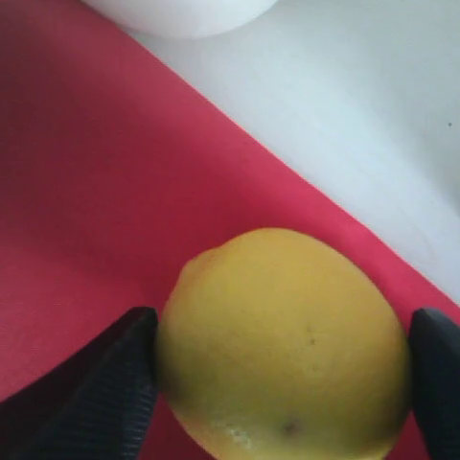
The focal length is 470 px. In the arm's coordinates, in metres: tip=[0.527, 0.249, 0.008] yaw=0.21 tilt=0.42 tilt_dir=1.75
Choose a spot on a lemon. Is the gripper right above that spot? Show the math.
Lemon: at (282, 354)
Going straight down, the gripper lands at: (287, 343)
Error right in the image: about -0.002 m
Error up in the image: about 0.002 m
Image right, in the arm's axes = (cos(yaw), sin(yaw)) = (cos(0.21), sin(0.21)) = (0.978, 0.208)
Image up, in the arm's axes = (-sin(yaw), cos(yaw)) = (-0.208, 0.978)
Move = error right * image right + error up * image up = -0.002 * (0.978, 0.208) + 0.002 * (-0.208, 0.978) = (-0.002, 0.002) m
New position = tip + move = (0.527, 0.249) + (-0.002, 0.002) = (0.525, 0.251) m
Distance to move = sqrt((-0.002)^2 + 0.002^2) = 0.003 m
Lined up (within 0.02 m)? 0.003 < 0.02, so yes
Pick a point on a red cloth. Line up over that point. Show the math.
Red cloth: at (114, 174)
Going straight down, the gripper lands at: (287, 343)
Error right in the image: about -0.054 m
Error up in the image: about 0.045 m
Image right, in the arm's axes = (cos(yaw), sin(yaw)) = (cos(0.21), sin(0.21)) = (0.978, 0.208)
Image up, in the arm's axes = (-sin(yaw), cos(yaw)) = (-0.208, 0.978)
Move = error right * image right + error up * image up = -0.054 * (0.978, 0.208) + 0.045 * (-0.208, 0.978) = (-0.062, 0.033) m
New position = tip + move = (0.527, 0.249) + (-0.062, 0.033) = (0.465, 0.282) m
Distance to move = sqrt((-0.062)^2 + 0.033^2) = 0.070 m
Lined up before the move (within 0.02 m)? 0.070 >= 0.02, so no
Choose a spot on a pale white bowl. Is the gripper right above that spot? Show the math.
Pale white bowl: at (165, 18)
Going straight down, the gripper lands at: (287, 343)
Error right in the image: about -0.037 m
Error up in the image: about 0.091 m
Image right, in the arm's axes = (cos(yaw), sin(yaw)) = (cos(0.21), sin(0.21)) = (0.978, 0.208)
Image up, in the arm's axes = (-sin(yaw), cos(yaw)) = (-0.208, 0.978)
Move = error right * image right + error up * image up = -0.037 * (0.978, 0.208) + 0.091 * (-0.208, 0.978) = (-0.055, 0.081) m
New position = tip + move = (0.527, 0.249) + (-0.055, 0.081) = (0.472, 0.330) m
Distance to move = sqrt((-0.055)^2 + 0.081^2) = 0.098 m
Lined up (within 0.02 m)? 0.098 >= 0.02, so no
